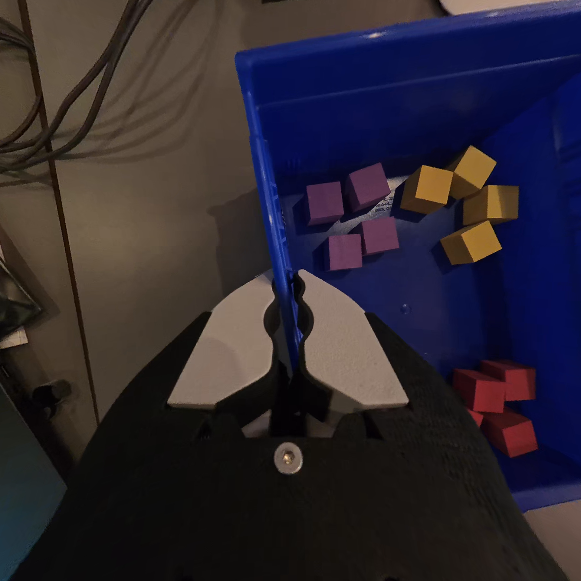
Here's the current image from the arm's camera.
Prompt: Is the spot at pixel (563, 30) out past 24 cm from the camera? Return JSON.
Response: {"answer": false}

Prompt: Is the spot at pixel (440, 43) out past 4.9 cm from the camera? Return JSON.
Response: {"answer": true}

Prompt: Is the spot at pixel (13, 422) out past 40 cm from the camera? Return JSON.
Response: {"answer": false}

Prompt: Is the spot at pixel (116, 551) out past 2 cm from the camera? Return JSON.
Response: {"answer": true}

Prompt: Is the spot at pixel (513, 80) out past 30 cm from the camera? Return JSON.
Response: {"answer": false}

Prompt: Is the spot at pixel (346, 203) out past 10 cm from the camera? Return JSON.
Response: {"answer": true}

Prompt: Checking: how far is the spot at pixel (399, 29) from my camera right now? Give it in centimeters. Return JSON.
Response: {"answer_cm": 10.9}

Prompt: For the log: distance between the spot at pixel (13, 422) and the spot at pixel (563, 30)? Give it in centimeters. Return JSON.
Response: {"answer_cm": 45.7}

